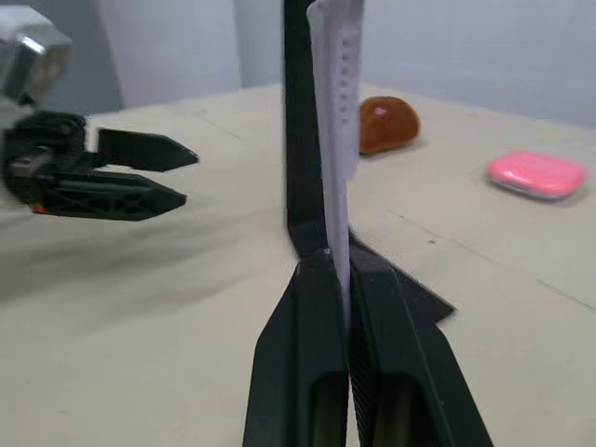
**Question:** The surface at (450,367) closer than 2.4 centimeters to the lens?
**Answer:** No.

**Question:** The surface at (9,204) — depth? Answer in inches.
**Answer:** 8.3 inches.

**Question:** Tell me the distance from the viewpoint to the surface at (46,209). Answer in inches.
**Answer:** 8.3 inches.

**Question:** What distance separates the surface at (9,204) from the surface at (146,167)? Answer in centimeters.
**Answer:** 9.6 centimeters.

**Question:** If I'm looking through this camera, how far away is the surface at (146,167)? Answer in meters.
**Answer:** 0.286 meters.

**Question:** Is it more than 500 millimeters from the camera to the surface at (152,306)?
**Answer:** No.

